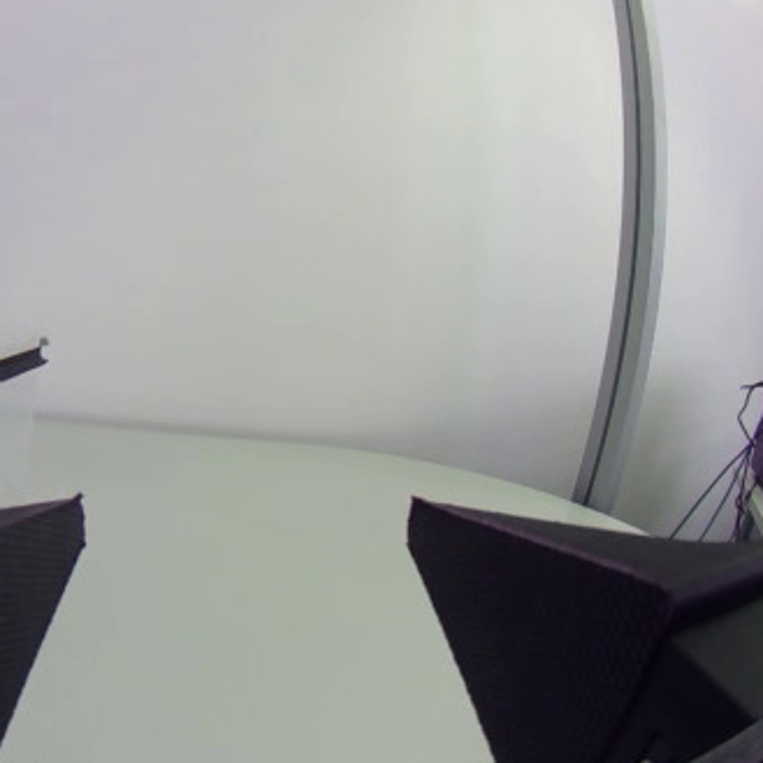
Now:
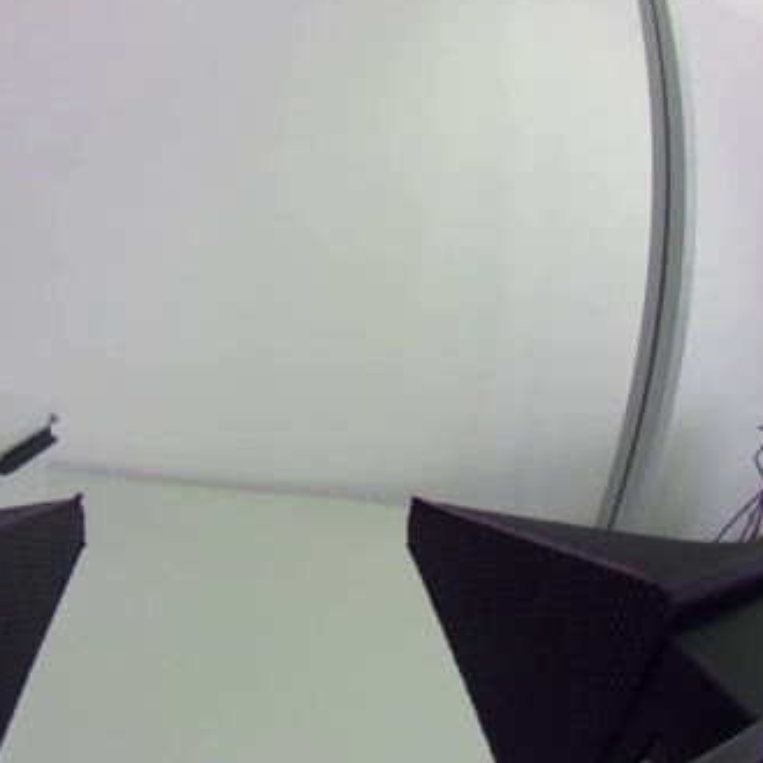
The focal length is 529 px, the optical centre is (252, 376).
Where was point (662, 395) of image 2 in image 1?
[636, 338]
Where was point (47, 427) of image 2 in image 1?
[37, 348]
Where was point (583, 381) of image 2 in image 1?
[559, 338]
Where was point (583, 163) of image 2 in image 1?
[555, 129]
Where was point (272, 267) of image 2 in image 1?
[254, 220]
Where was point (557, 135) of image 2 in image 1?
[530, 103]
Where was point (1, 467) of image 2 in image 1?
out of view
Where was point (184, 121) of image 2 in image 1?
[171, 83]
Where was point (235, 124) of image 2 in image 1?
[220, 86]
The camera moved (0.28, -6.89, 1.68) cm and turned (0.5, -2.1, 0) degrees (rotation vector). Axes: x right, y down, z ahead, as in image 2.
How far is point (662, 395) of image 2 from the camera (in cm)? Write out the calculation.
Same point in image 1: (636, 338)
Lens distortion: too large to triangulate
Depth: about 52.5 cm
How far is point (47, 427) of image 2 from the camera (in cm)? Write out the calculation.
Same point in image 1: (37, 348)
Lens distortion: too large to triangulate
Depth: about 46.2 cm
